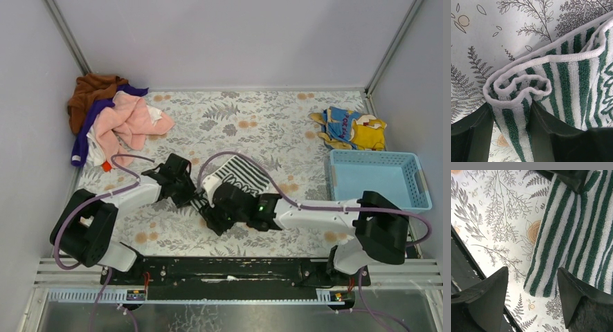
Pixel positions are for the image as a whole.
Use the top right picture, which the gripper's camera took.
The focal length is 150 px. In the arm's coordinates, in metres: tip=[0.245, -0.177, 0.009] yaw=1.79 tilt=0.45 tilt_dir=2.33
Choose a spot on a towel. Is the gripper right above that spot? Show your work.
Towel: pixel (572, 77)
Spot straight below the gripper: (511, 101)
Offset right in the image ≈ 0.049 m
Offset up in the image ≈ 0.032 m
Image right, in the arm's axes = (cos(yaw), sin(yaw)) = (cos(1.79), sin(1.79)) = (-0.217, 0.976)
Image up, in the arm's axes = (-sin(yaw), cos(yaw)) = (-0.976, -0.217)
Move = offset right × image right + offset up × image up = 0.049 × (-0.217, 0.976) + 0.032 × (-0.976, -0.217) = (-0.042, 0.041) m
Target = tip + move = (0.245, -0.177) + (-0.042, 0.041) = (0.203, -0.136) m
Length of the move = √((-0.042)² + 0.041²) = 0.059 m
Lined up (within 0.02 m)? 0.059 ≥ 0.02, so no
